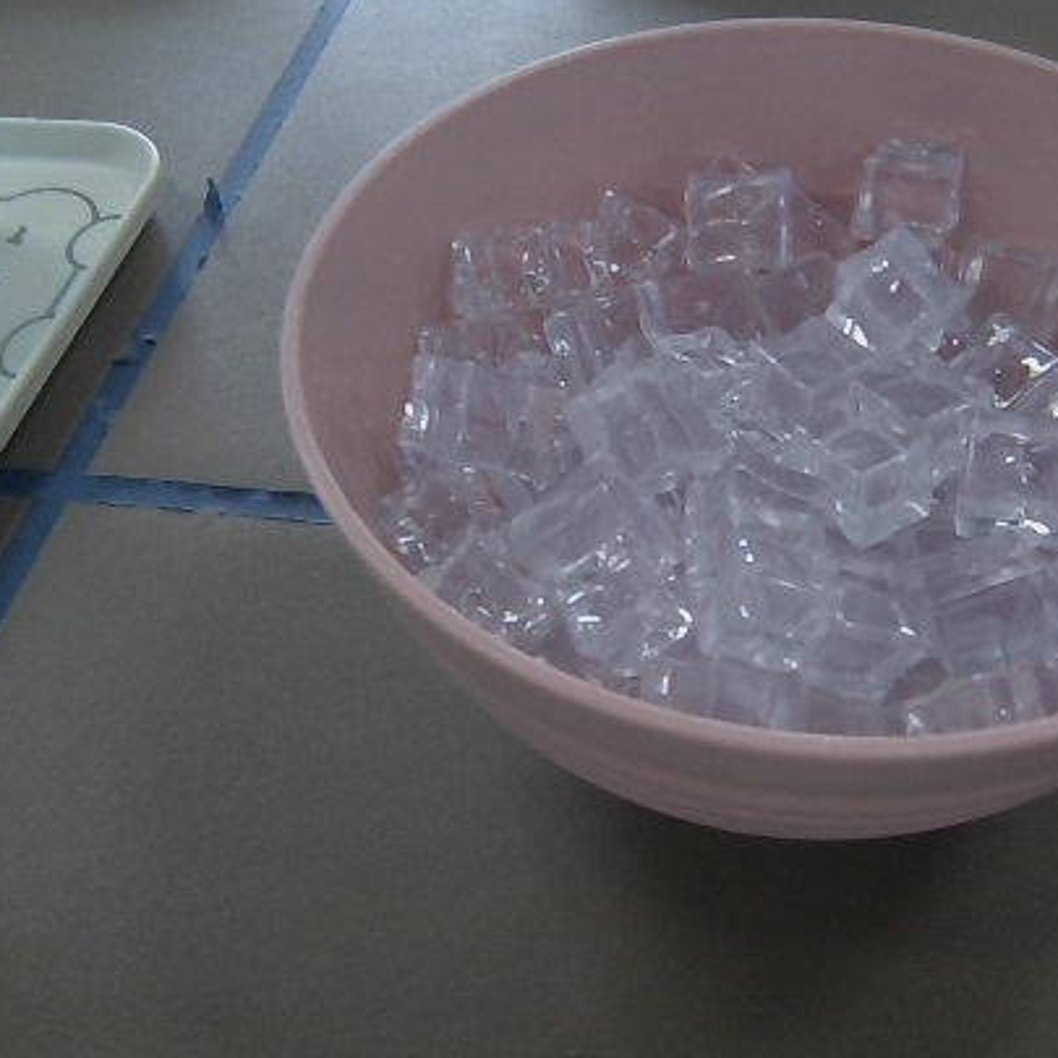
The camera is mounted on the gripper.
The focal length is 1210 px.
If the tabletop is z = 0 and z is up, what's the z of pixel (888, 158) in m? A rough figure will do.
0.07 m
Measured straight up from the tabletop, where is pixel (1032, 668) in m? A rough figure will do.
0.06 m
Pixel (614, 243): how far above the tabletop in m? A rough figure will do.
0.06 m
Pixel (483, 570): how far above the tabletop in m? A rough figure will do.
0.07 m
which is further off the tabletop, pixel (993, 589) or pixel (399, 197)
pixel (399, 197)
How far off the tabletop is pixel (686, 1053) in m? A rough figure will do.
0.00 m
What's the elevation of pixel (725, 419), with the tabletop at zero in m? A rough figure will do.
0.06 m
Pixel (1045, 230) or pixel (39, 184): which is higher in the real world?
pixel (1045, 230)
